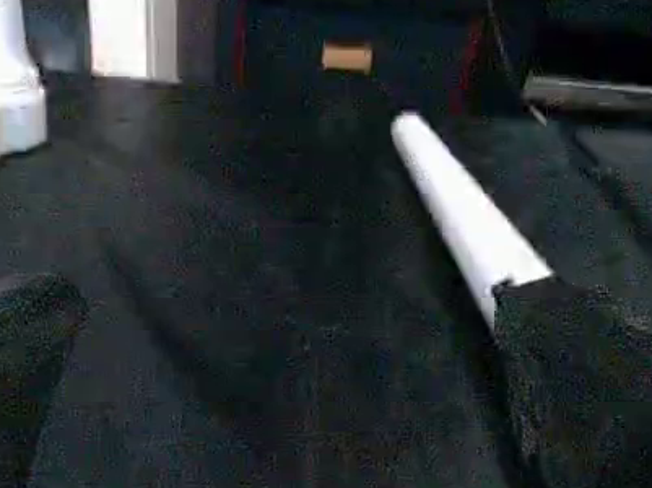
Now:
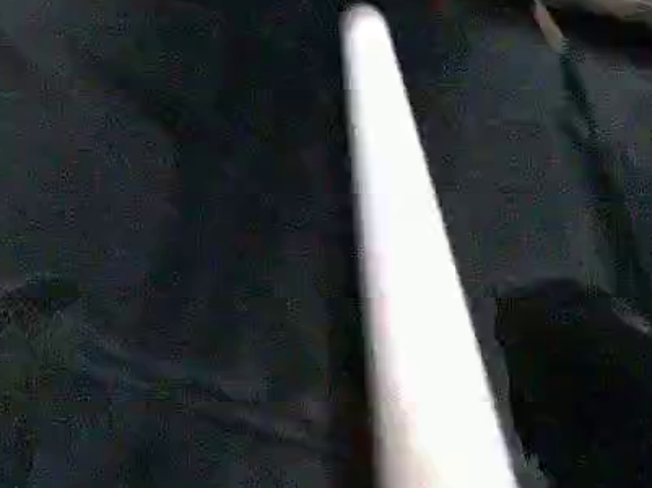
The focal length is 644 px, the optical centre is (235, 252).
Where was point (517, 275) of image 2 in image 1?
[576, 256]
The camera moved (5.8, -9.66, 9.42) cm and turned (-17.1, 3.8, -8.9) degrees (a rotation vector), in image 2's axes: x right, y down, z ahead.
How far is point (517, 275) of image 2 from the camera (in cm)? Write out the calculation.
In image 1: (576, 256)
Lens distortion: small
With the camera's turn undone = (576, 256) rotated by (17.1, -3.8, 8.9) degrees = (543, 113)
Parallax in y = 113 − 275 = -162 px
Pixels from centre = 113 − 252 = -139 px
Depth = (focal length × move down − pixels from centre × move ahead) / parallax = (644 × (-9.66) − (-139) × 9.42) / (-162) = (-6221.04 − (-1309.38)) / (-162) = -4911.66 / (-162) = 30.3 cm
